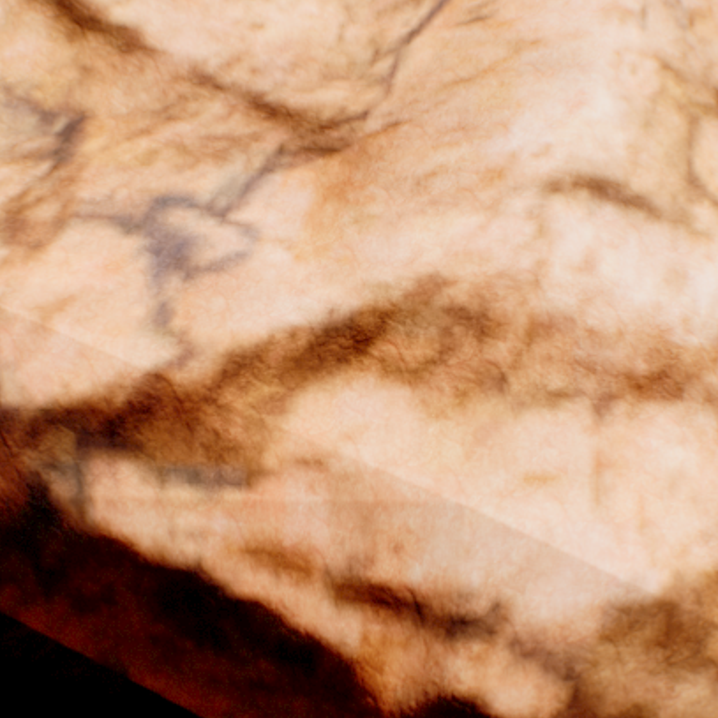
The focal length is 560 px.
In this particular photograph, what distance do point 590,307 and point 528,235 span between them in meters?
0.39

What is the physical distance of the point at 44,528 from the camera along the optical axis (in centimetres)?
229

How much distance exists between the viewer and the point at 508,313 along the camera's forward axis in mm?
2199

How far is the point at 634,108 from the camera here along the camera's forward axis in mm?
2791

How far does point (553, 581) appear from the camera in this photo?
75.4 inches

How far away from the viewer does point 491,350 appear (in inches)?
83.9

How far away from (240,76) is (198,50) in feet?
0.84

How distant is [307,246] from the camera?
2518 mm

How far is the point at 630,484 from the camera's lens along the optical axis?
6.70ft

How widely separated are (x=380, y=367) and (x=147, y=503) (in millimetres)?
1039

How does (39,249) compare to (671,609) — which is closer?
(671,609)

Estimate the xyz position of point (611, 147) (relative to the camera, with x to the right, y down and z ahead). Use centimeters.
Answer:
(115, -95, 265)

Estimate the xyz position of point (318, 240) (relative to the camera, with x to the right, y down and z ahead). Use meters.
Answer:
(-0.18, -0.51, 2.54)

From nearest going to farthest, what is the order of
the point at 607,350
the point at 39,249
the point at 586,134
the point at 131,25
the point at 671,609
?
1. the point at 671,609
2. the point at 607,350
3. the point at 39,249
4. the point at 586,134
5. the point at 131,25

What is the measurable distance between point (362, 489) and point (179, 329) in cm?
94

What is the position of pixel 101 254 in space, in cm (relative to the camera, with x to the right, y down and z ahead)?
(-108, -43, 240)

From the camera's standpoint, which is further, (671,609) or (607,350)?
(607,350)

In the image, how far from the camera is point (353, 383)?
2094mm

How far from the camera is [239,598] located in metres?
2.14

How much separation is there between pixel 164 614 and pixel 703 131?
337 cm

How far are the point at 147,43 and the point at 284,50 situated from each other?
74 centimetres

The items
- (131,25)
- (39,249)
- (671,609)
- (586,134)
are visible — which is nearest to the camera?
(671,609)

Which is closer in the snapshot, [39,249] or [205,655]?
[205,655]
